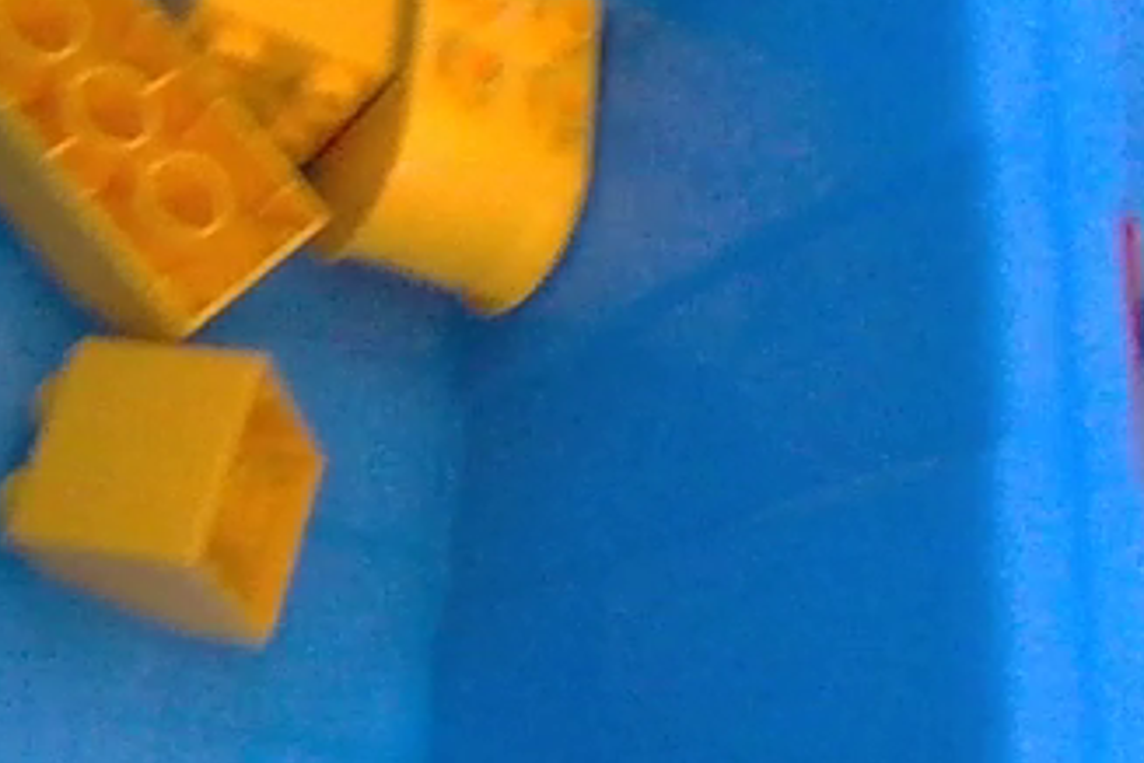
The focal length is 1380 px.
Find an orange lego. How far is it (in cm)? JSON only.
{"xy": [456, 176], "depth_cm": 20.5}
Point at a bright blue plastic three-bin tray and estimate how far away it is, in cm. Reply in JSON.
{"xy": [753, 586], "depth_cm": 16.5}
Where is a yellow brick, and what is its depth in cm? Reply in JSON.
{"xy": [36, 54], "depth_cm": 19.0}
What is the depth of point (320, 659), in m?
0.215
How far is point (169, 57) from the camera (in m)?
0.201
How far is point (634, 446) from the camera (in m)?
0.193
